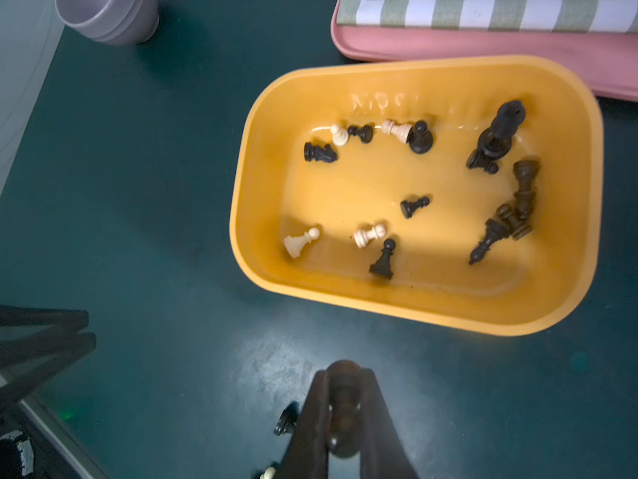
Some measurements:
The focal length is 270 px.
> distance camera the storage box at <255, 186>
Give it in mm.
about 219 mm
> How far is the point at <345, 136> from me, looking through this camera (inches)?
about 9.2 in
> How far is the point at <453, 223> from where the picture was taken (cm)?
about 20.6 cm
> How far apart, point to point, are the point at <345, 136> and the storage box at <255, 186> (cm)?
about 8.9 cm
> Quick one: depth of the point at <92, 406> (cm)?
about 31.4 cm
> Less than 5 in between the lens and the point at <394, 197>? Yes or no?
no
